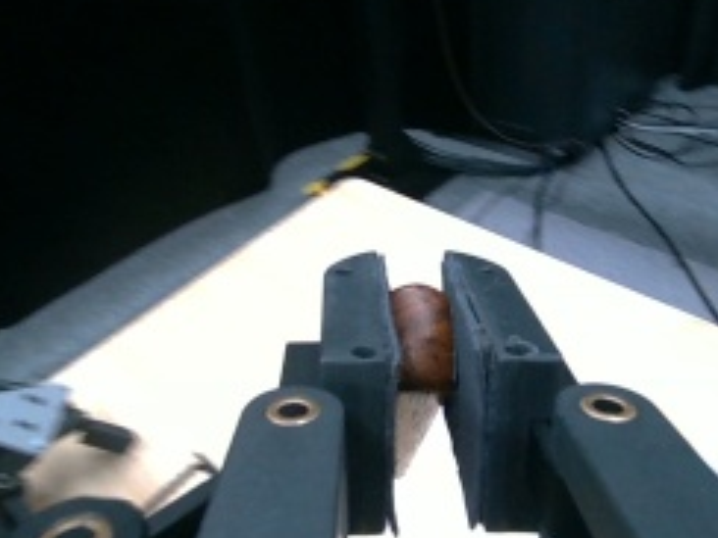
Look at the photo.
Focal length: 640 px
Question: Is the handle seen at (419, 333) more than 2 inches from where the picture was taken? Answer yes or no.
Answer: Yes

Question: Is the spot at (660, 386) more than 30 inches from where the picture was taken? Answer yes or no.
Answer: No

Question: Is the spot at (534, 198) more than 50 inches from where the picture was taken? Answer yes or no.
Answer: Yes

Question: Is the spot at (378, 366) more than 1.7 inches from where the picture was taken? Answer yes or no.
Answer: Yes

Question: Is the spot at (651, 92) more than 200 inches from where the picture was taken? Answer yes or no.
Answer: No

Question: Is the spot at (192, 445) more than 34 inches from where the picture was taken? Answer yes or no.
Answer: No

